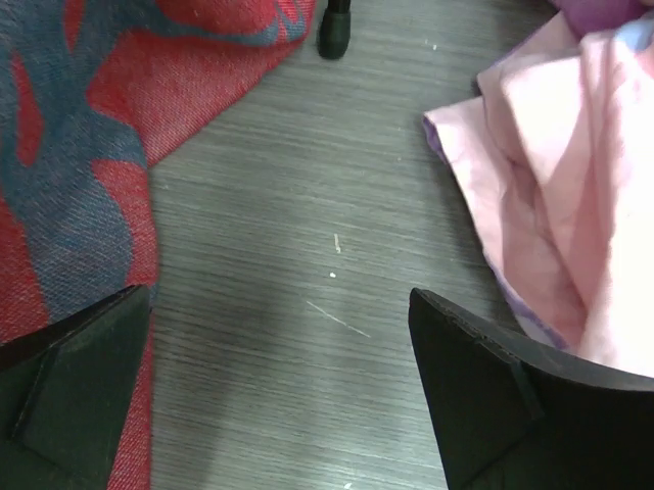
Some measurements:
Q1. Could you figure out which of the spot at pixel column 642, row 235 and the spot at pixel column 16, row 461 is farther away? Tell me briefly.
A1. The spot at pixel column 642, row 235, by depth.

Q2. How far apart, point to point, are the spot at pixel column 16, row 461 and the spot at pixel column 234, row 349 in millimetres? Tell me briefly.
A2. About 149 millimeters apart.

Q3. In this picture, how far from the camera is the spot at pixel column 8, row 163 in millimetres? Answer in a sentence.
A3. It's 124 millimeters away.

